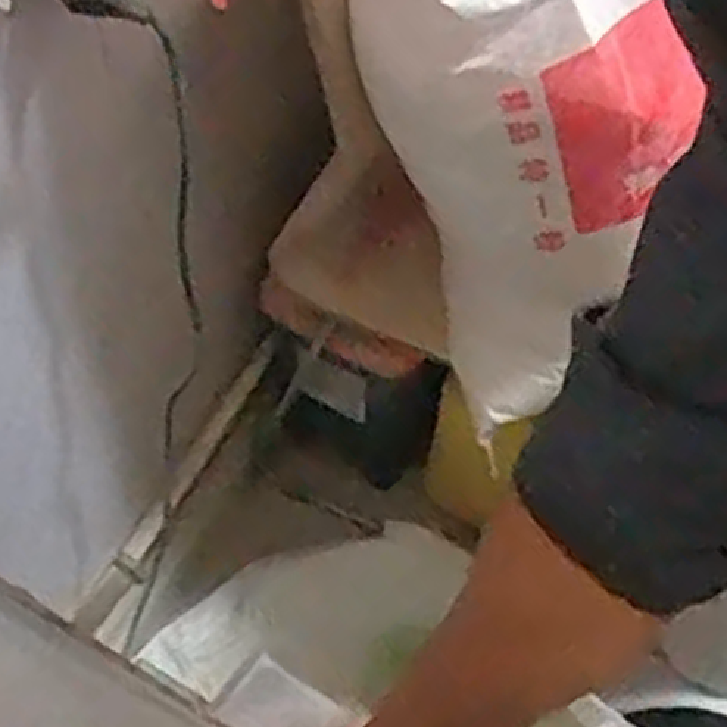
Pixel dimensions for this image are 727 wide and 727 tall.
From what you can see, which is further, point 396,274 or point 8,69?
point 396,274

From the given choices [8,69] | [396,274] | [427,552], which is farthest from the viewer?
[427,552]

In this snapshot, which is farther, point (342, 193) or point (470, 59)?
point (342, 193)

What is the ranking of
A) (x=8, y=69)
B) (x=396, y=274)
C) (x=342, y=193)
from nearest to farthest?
1. (x=8, y=69)
2. (x=342, y=193)
3. (x=396, y=274)

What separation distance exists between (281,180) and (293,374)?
247mm

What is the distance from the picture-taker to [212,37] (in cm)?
82.0

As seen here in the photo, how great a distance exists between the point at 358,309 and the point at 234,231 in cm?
21.2

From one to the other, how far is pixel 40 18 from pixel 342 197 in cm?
43.7

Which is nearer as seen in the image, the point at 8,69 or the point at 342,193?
the point at 8,69

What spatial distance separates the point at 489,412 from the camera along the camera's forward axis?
1.036 metres

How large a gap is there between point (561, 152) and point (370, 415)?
0.530 metres

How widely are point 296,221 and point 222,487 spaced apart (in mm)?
312

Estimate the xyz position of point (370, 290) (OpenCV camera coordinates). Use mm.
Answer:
(6, -79, 1188)

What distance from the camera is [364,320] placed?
3.949ft

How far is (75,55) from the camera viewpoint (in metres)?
0.749

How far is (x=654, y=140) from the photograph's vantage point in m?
0.815

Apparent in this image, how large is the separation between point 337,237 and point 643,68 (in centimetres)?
42.1

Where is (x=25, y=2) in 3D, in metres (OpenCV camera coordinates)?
(-0.212, -0.227, 0.680)

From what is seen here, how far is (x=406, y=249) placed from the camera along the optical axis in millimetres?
1188

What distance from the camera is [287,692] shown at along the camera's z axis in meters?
0.858

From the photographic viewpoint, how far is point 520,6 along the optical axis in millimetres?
722

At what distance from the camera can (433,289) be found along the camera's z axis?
1229 mm

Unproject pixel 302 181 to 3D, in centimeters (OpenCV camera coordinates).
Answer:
(-5.8, -17.2, 103.9)
